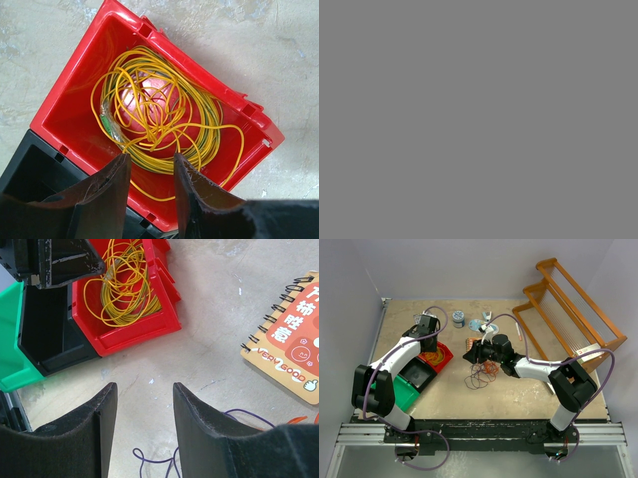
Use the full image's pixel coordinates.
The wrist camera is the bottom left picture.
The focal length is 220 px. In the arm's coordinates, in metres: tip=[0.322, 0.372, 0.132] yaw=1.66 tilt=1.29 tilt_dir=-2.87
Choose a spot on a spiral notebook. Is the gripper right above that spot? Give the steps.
Spiral notebook: at (311, 339)
Going straight down, the gripper lands at: (201, 408)
Offset right in the picture ≈ 0.111 m
Offset up in the picture ≈ 0.050 m
Picture right, in the arm's axes = (cos(yaw), sin(yaw)) = (cos(1.66), sin(1.66)) = (-0.089, 0.996)
Picture up, in the arm's axes = (-sin(yaw), cos(yaw)) = (-0.996, -0.089)
Move = offset right × picture right + offset up × picture up = 0.111 × (-0.089, 0.996) + 0.050 × (-0.996, -0.089) = (-0.060, 0.106) m
Goal = tip + move = (0.322, 0.372) + (-0.060, 0.106) = (0.262, 0.478) m
Distance to move = √((-0.060)² + 0.106²) = 0.122 m
Lined up (within 0.02 m)? 0.122 ≥ 0.02, so no
